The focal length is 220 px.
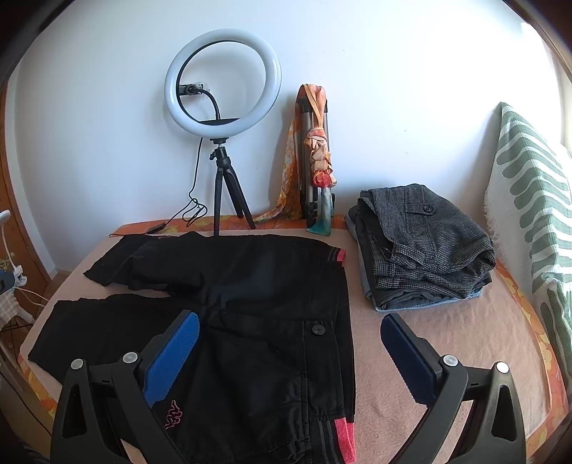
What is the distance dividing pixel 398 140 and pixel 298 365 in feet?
1.676

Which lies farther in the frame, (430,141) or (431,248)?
(430,141)

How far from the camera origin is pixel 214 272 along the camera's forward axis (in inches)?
13.80

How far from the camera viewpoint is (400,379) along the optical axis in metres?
0.203

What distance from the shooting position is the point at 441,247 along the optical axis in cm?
26.9

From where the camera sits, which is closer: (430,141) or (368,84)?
(368,84)

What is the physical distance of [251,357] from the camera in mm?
238

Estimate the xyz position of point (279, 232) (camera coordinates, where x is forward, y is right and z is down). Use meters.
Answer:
(0.487, -0.020, -0.035)

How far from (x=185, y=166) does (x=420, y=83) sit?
2.084 feet

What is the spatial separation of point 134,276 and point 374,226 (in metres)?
0.431

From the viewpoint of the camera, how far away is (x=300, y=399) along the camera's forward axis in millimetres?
191

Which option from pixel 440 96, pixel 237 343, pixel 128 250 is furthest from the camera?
pixel 128 250

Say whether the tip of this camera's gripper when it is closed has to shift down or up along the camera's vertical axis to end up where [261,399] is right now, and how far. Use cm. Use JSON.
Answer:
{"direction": "down", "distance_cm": 12.3}

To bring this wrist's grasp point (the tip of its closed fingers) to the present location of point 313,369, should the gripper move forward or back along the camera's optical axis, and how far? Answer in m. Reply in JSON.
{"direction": "forward", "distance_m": 0.092}

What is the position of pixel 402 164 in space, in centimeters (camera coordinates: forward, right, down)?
(46.6, 28.3, -20.9)

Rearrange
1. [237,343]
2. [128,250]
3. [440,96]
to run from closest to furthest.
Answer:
[237,343] < [440,96] < [128,250]

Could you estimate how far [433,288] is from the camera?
254 mm

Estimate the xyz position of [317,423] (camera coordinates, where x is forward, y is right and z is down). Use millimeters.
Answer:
(165, 29, 174)

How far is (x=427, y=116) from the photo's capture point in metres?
0.383

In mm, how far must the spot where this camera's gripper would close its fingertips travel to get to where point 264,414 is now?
143

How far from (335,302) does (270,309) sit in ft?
0.302

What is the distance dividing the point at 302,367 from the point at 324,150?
354 mm

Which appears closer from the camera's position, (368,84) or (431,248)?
(431,248)

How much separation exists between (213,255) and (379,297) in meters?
0.303

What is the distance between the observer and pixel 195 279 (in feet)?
1.052

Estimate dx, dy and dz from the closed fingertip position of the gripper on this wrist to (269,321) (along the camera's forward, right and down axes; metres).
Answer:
(0.153, -0.027, 0.061)

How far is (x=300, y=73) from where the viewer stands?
370mm
